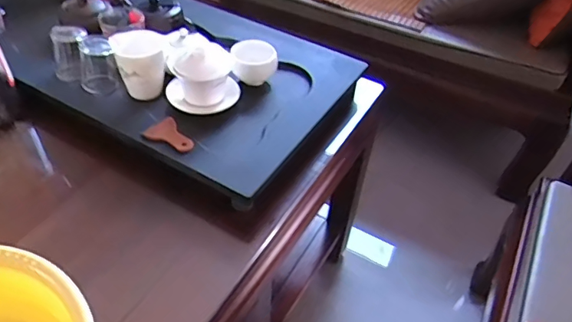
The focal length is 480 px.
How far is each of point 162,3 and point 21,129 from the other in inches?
12.46

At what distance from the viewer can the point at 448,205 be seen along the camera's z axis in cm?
130.5

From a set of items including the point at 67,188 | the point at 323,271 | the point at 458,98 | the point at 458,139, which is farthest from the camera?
the point at 458,139

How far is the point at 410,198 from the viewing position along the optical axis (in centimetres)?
132.1

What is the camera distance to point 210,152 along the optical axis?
2.226 feet

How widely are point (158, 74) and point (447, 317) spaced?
0.799m

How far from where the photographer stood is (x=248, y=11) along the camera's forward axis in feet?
4.442

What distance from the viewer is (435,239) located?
1377 millimetres

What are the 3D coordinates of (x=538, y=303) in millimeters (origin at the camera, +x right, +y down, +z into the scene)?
(395, 224, 760)

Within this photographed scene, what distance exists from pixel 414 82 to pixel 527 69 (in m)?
0.291

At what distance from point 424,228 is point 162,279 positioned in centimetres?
86.8

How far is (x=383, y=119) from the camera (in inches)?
64.86

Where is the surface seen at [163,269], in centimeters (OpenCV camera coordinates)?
(-18.0, 16.0, 71.2)

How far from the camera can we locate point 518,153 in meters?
1.445

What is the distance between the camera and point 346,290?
1097 mm

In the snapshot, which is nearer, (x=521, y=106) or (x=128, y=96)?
(x=128, y=96)

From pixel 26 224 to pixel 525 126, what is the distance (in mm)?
1224

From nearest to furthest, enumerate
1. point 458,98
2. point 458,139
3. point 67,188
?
point 67,188, point 458,98, point 458,139

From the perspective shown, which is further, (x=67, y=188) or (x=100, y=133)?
(x=67, y=188)

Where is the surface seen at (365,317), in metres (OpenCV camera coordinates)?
(0.175, 0.346, 1.070)

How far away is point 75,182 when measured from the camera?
87.6cm

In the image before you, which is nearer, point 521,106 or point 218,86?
point 218,86

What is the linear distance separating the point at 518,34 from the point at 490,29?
68 mm
